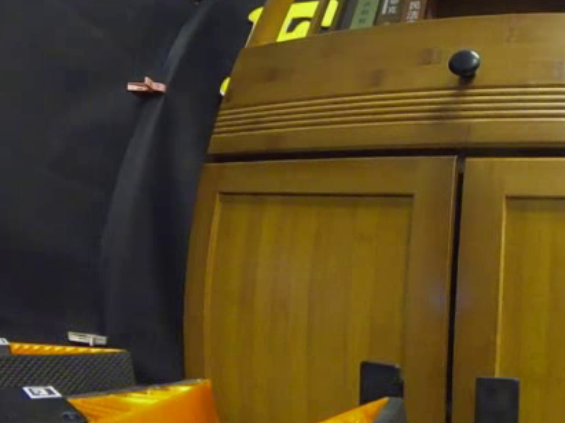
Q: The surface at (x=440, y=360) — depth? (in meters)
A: 0.287 m
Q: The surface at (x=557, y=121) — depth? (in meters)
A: 0.267 m
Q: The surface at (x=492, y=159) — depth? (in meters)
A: 0.291 m
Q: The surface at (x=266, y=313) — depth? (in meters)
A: 0.384 m
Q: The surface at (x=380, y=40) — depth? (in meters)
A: 0.387 m
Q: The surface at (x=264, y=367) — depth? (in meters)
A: 0.377 m
